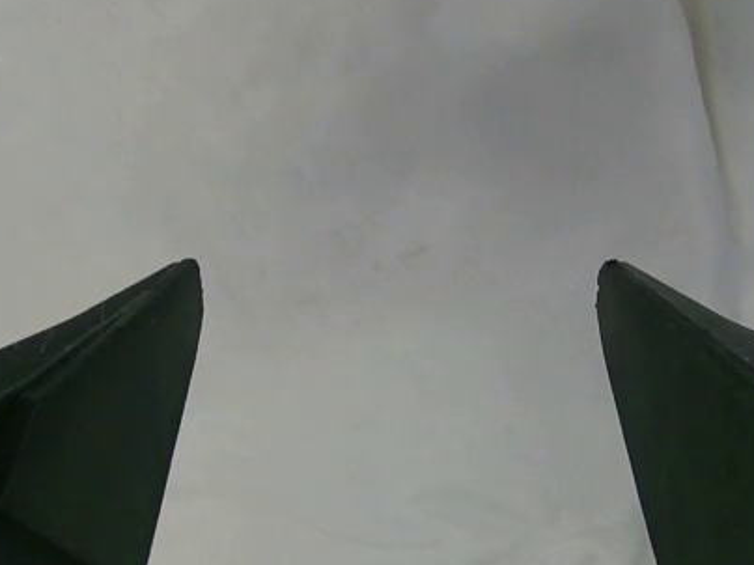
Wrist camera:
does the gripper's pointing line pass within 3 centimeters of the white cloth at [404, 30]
yes
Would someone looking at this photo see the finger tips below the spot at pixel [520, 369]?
No.
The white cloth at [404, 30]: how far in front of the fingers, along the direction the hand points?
Still 10 centimeters.
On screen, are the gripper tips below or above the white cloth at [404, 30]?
In the picture, the gripper tips are below the white cloth at [404, 30].
